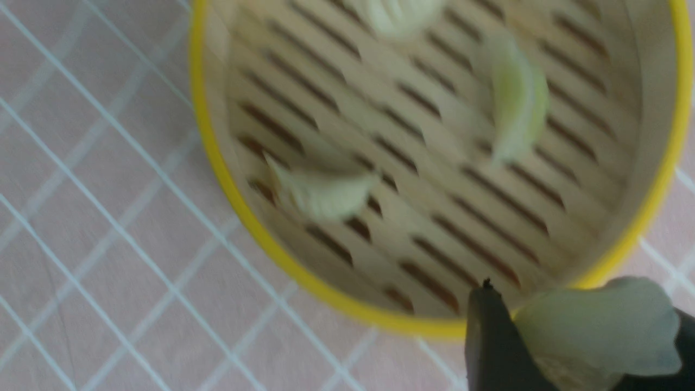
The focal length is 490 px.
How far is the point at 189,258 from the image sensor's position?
0.289 metres

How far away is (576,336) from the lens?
100 mm

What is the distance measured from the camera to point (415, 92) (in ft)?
0.857

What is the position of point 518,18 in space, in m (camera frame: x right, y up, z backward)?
(0.084, 0.097, -0.257)

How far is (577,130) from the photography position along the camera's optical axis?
0.830ft

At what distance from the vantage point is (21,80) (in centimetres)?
30.8

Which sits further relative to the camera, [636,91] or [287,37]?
[287,37]

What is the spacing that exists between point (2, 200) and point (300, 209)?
0.201 m

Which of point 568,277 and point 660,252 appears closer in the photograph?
point 568,277

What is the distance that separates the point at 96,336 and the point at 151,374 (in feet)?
0.133

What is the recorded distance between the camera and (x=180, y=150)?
0.969 ft

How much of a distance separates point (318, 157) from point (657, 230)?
0.186 metres

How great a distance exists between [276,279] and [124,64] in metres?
0.162

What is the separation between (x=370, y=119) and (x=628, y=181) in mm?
133

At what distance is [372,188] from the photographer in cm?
25.7

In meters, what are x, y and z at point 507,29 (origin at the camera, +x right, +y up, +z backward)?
(0.078, 0.091, -0.258)

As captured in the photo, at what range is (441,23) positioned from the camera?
0.260 metres

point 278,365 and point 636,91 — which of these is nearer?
point 636,91

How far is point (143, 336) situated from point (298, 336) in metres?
0.091

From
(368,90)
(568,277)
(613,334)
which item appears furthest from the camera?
(368,90)

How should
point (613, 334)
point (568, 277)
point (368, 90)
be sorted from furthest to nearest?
point (368, 90), point (568, 277), point (613, 334)

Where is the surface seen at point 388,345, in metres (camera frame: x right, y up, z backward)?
(0.017, -0.078, -0.273)

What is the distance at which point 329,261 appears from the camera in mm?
257
